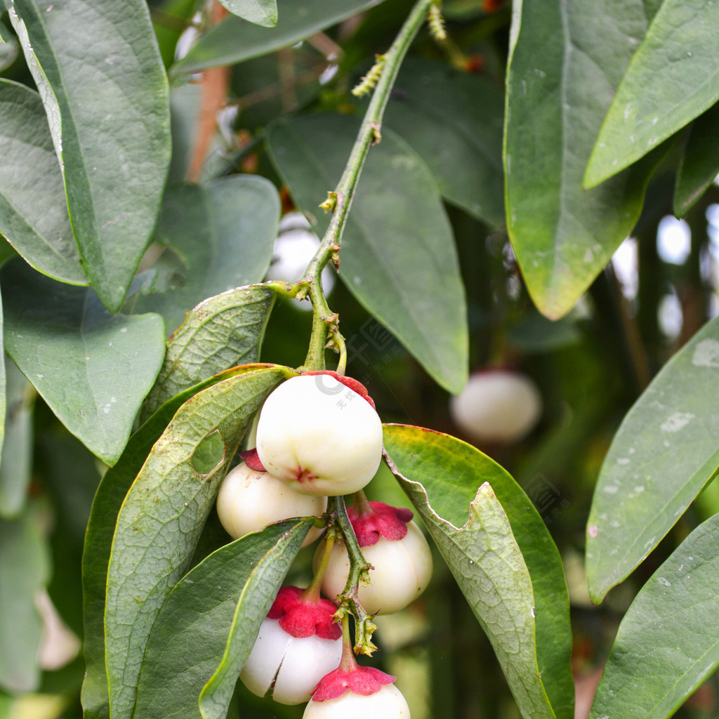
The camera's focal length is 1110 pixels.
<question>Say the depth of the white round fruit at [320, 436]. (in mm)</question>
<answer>134</answer>
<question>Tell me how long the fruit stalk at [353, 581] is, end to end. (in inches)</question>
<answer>0.8</answer>
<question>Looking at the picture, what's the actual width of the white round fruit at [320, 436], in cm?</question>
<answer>1.6</answer>
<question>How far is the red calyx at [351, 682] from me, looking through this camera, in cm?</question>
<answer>13.9</answer>
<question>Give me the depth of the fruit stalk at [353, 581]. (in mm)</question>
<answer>142</answer>
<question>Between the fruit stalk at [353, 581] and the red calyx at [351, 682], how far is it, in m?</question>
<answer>0.012</answer>
